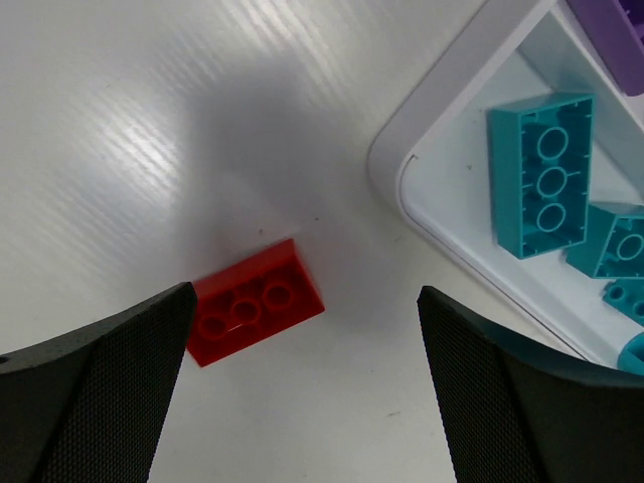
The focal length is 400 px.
Looking through the camera, point (x=332, y=131) is about 16.5 cm away.
The camera sees the red brick near (x=257, y=302) at a depth of 17.1 cm.
Out of point (x=531, y=181) and the tray near (x=443, y=101), closest to the camera is the tray near (x=443, y=101).
Of point (x=149, y=170) and point (x=477, y=307), the camera is closer to point (x=149, y=170).
The difference in camera distance, point (x=500, y=294) minus point (x=256, y=114), is 4.6 cm.
The actual distance between the tray near (x=443, y=101) and point (x=526, y=247) is close to 8.1 cm.
